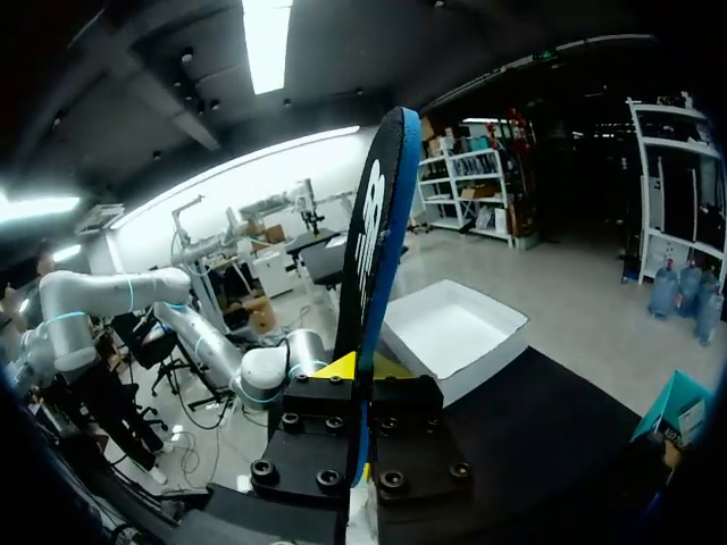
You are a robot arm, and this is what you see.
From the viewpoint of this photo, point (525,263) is 2.44 metres away.
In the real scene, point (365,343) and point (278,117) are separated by 5.03 metres, point to point.
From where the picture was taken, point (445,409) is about 0.44 metres away.
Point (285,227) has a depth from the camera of 4.18 metres.
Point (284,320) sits 2.86 metres from the camera.
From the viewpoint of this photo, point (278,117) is 3.80 metres away.
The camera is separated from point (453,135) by 3.63 metres.
